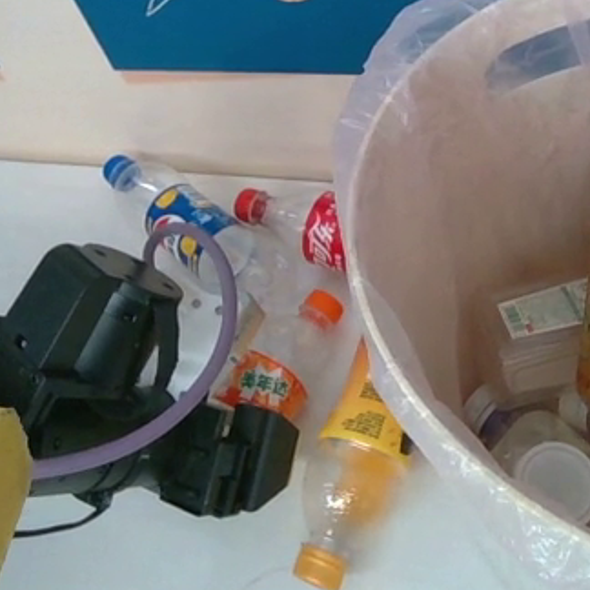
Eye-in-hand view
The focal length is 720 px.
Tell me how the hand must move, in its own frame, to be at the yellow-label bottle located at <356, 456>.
left 0.011 meters, down 0.278 meters and forward 0.257 meters
